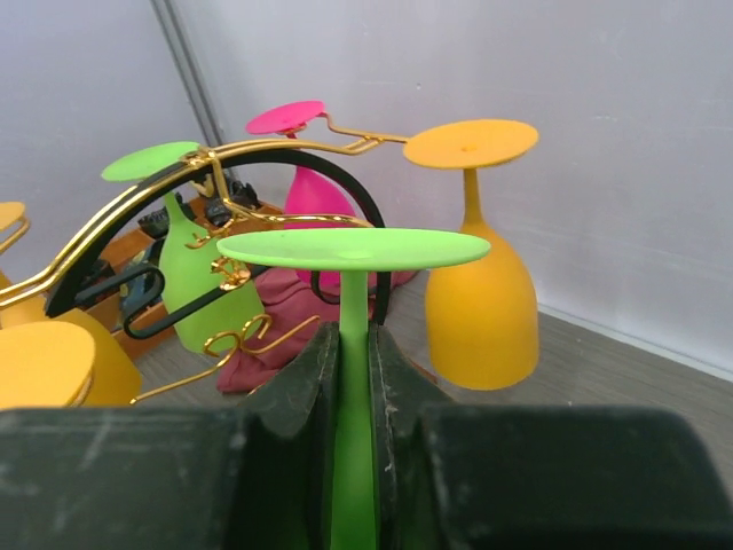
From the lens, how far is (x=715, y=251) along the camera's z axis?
0.378 m

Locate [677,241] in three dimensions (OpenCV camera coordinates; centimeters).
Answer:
(28.1, -3.5, 39.5)

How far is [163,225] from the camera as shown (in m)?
0.737

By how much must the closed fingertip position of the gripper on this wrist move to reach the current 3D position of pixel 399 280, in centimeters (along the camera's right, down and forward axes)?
(5.3, -1.8, 44.1)

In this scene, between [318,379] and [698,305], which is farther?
[698,305]

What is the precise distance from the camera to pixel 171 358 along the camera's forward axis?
566 mm

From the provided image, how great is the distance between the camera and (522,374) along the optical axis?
0.319m

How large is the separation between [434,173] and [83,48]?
0.574 metres

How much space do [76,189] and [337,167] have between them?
608 millimetres

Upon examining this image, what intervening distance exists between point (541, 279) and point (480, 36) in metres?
0.269

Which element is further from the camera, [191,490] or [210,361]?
[210,361]

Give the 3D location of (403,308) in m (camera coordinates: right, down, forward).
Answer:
(0.054, 0.035, 0.558)

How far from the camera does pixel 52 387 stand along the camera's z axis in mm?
144

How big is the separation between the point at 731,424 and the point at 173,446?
47.7cm

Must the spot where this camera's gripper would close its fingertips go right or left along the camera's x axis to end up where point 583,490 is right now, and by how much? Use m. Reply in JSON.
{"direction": "right", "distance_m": 0.017}

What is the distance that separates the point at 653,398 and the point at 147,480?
18.56 inches

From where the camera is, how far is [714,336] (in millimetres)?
419

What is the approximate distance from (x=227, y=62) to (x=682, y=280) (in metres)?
0.689

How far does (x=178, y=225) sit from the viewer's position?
367 millimetres

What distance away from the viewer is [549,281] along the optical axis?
51.6 cm

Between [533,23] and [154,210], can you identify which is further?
[154,210]

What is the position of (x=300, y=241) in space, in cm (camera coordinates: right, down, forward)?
(-1.7, -1.1, 13.2)

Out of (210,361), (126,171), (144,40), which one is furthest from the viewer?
(144,40)

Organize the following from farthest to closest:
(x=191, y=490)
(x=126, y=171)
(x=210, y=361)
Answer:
(x=210, y=361) > (x=126, y=171) > (x=191, y=490)

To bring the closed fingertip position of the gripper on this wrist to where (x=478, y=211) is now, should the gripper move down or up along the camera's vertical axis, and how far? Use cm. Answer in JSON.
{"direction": "up", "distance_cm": 6.1}

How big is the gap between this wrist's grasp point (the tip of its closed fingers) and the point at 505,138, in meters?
0.166

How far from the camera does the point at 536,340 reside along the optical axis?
321 mm
